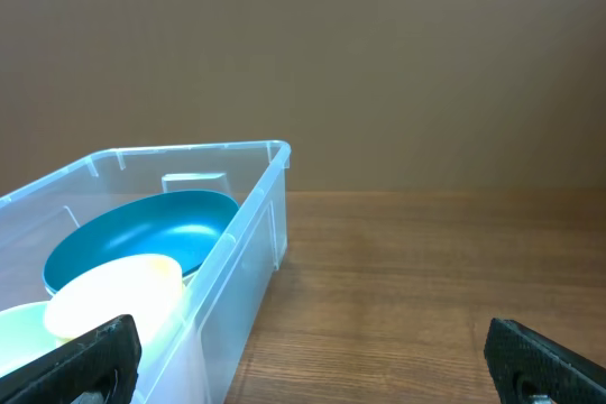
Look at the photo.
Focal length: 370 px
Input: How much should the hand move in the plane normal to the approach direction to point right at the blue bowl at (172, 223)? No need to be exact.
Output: 20 cm left / 15 cm down
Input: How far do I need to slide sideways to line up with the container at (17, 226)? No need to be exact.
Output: 30 cm left
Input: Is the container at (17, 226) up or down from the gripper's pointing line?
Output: down
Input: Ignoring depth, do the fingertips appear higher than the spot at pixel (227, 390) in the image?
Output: yes
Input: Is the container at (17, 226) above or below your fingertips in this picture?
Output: above
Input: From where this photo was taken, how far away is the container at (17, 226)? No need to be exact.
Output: roughly 36 cm
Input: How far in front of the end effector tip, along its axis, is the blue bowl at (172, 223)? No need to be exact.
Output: roughly 34 cm
